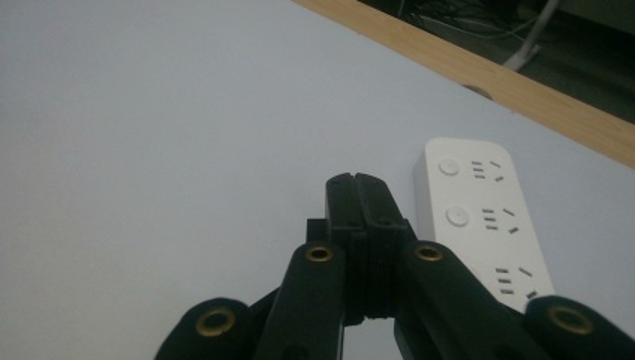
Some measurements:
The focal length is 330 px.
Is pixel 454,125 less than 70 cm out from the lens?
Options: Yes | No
Yes
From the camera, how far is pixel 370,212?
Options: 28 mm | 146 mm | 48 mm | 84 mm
84 mm
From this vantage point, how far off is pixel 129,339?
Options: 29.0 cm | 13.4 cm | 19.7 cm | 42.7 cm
19.7 cm
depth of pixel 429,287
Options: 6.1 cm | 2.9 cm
6.1 cm
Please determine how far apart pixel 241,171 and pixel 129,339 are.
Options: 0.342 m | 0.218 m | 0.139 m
0.139 m
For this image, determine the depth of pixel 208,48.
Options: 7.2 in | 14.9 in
14.9 in
